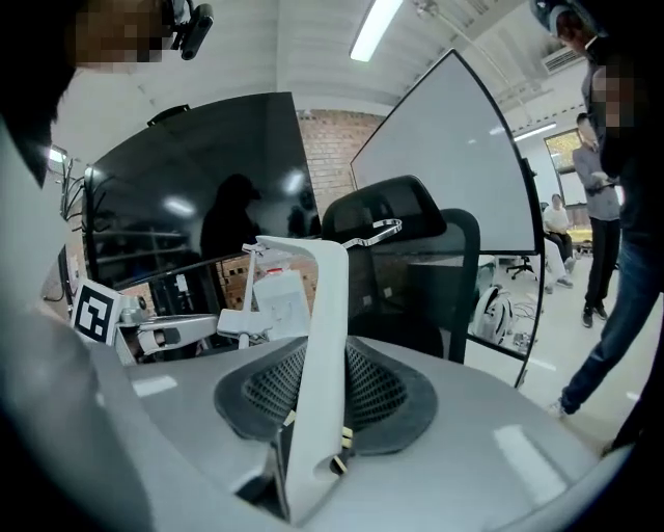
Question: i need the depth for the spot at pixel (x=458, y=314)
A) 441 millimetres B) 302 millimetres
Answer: B)

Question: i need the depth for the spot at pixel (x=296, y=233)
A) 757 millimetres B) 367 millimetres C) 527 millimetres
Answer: C)

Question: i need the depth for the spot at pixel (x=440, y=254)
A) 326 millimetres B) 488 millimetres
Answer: A)

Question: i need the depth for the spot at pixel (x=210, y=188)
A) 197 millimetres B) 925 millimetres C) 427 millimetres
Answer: C)

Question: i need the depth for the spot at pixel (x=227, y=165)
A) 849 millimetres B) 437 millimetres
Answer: B)

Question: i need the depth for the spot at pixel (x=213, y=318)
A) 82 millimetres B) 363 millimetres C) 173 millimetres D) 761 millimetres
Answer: C)

